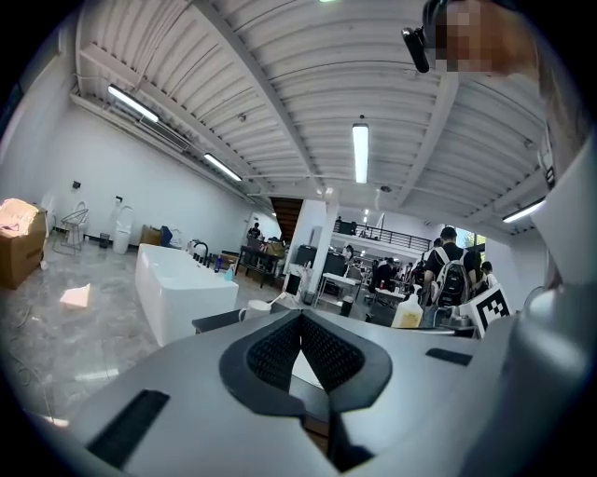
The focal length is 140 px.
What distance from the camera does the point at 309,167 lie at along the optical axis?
2.611 m

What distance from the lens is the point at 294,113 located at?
1.615 metres

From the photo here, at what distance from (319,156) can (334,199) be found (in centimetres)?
131.1

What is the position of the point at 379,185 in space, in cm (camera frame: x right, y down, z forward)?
(179.2, -122.2, 276.3)

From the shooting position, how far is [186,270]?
4.031ft

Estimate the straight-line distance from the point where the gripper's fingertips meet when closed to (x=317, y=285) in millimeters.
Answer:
3370

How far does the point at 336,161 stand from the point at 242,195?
335.0cm

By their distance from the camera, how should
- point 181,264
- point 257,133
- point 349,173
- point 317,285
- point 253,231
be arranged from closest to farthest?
point 181,264, point 257,133, point 349,173, point 317,285, point 253,231

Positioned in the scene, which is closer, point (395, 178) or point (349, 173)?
point (395, 178)

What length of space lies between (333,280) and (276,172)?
3135mm

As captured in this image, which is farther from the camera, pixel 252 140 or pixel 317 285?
pixel 317 285

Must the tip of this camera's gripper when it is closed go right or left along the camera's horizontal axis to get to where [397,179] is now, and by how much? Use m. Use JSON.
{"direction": "right", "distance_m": 1.927}

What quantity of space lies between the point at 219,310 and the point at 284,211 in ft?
13.646

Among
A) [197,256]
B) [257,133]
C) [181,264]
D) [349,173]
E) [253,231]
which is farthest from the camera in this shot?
[253,231]

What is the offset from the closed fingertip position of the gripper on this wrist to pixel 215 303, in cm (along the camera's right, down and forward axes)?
(-79.5, 53.9, 103.4)

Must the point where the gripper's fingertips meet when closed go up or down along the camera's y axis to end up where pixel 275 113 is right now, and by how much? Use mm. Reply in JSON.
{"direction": "up", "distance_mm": 1767}

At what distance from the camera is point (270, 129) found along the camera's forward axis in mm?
2056

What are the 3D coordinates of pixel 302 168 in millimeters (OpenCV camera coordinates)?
(93, -1682, 3036)

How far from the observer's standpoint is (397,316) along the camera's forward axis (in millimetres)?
480

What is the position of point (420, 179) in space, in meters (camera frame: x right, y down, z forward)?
(2.200, -1.112, 1.952)

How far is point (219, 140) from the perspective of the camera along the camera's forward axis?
8.083 feet

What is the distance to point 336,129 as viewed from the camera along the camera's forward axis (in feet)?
5.695

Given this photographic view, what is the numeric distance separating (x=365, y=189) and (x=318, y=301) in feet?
9.877

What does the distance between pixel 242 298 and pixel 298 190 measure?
309.7cm

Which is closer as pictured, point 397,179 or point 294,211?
point 397,179

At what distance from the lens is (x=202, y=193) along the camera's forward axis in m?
3.696

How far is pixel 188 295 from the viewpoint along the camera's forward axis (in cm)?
89.3
